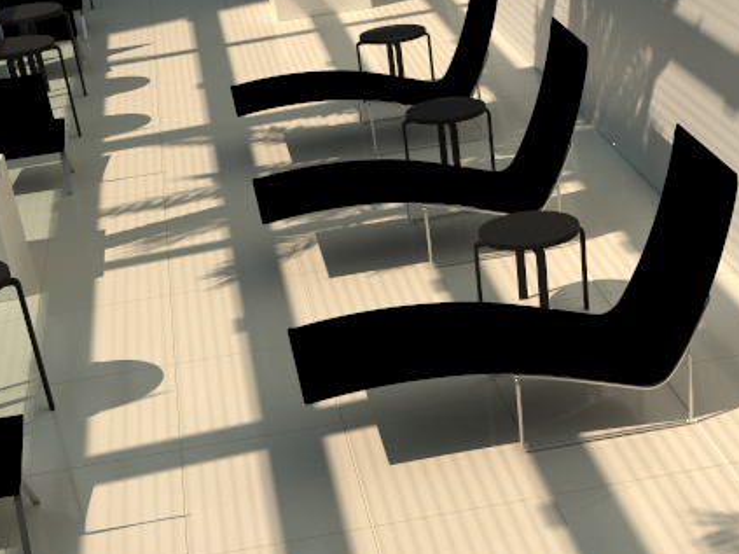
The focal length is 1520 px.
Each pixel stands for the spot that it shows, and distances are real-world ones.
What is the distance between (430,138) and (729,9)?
3342 mm

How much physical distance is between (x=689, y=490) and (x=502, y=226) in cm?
242

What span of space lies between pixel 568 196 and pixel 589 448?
3.77 metres

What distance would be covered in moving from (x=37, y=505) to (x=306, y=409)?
147 cm

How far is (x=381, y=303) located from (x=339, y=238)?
1282mm

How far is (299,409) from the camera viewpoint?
26.3 ft

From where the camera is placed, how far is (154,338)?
921 cm

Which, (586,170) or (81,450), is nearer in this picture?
(81,450)

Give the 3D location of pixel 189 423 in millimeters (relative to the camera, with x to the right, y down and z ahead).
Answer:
(-932, 745, 8021)

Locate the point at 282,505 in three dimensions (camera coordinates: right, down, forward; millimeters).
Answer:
(-409, 1026, 7035)

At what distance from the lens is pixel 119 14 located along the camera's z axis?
1858 centimetres

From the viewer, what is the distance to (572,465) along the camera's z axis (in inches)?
277

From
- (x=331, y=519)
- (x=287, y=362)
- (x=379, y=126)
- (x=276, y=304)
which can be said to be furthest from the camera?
(x=379, y=126)

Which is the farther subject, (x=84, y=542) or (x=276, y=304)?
(x=276, y=304)

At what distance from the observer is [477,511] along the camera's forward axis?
675 centimetres

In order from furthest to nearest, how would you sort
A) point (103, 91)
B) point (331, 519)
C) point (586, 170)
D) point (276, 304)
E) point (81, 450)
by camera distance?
1. point (103, 91)
2. point (586, 170)
3. point (276, 304)
4. point (81, 450)
5. point (331, 519)

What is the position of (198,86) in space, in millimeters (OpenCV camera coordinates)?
(-1537, -1644, 14948)

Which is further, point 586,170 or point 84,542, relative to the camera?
point 586,170

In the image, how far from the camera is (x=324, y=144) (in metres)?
12.6

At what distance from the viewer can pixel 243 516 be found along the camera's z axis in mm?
6989

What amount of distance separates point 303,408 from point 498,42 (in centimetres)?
778

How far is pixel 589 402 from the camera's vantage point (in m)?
7.65

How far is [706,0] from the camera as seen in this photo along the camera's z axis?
9.95m
